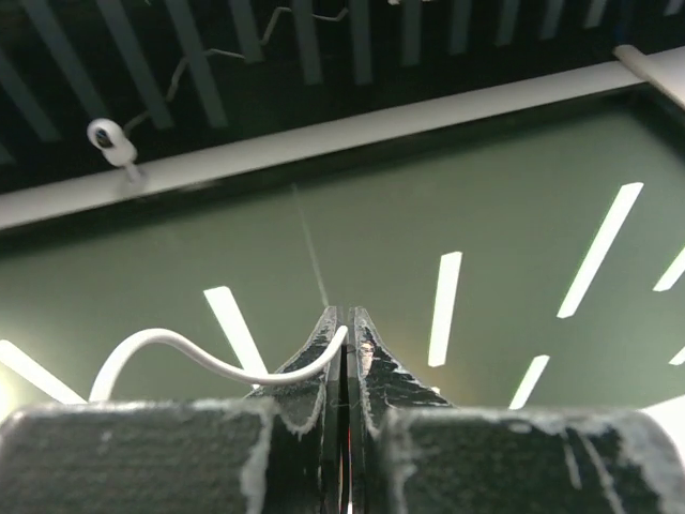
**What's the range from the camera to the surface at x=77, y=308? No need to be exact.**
92 centimetres

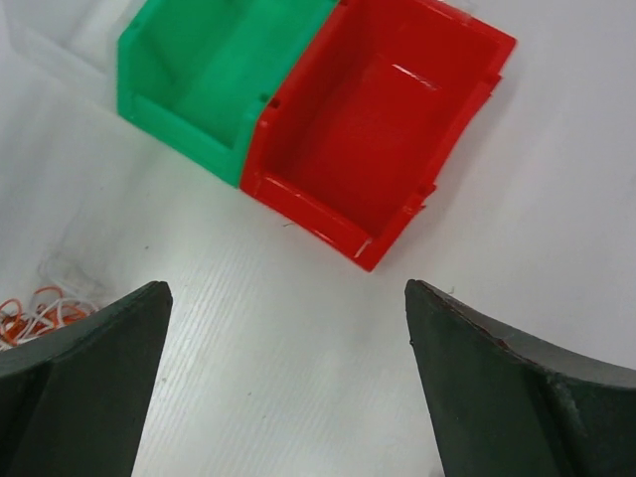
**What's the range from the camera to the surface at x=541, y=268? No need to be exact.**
35 centimetres

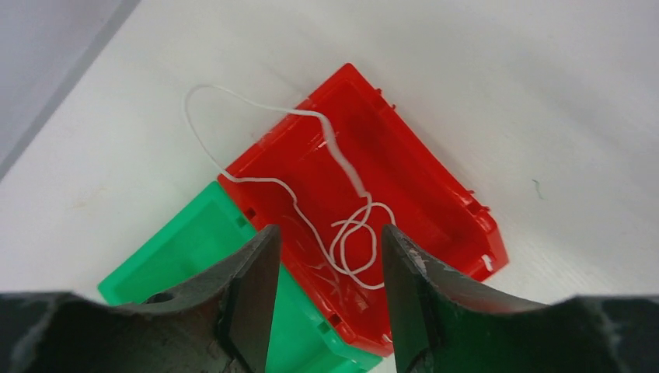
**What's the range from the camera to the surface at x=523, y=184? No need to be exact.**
27 centimetres

